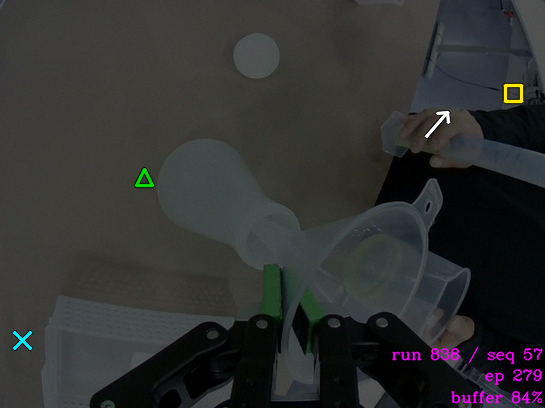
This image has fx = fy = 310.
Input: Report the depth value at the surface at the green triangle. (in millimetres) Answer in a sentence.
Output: From where the picture was taken, the surface at the green triangle is about 309 mm away.
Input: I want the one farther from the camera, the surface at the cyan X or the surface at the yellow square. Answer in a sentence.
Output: Between the surface at the cyan X and the surface at the yellow square, the more distant from the lens is the surface at the yellow square.
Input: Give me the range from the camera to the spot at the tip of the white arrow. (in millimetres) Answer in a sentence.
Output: The spot at the tip of the white arrow lies at roughly 342 mm from the camera.
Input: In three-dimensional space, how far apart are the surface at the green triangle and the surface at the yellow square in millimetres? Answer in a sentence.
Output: The direct distance between the surface at the green triangle and the surface at the yellow square works out to 3767 mm.
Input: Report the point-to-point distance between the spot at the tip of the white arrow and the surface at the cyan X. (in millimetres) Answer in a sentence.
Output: distance from the spot at the tip of the white arrow to the surface at the cyan X is roughly 621 mm
